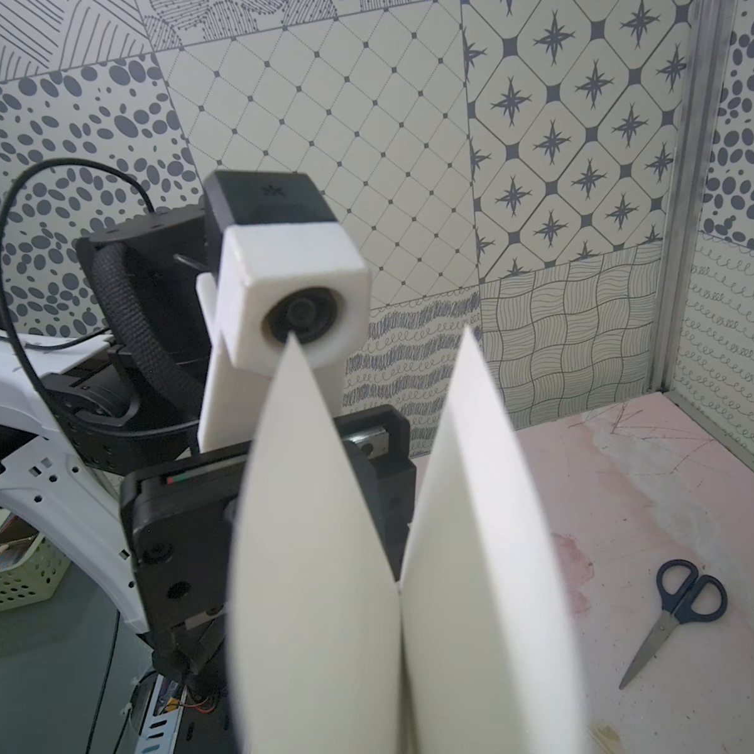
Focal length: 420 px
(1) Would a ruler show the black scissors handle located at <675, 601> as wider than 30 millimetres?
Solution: Yep.
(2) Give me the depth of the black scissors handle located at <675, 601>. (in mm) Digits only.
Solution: 479
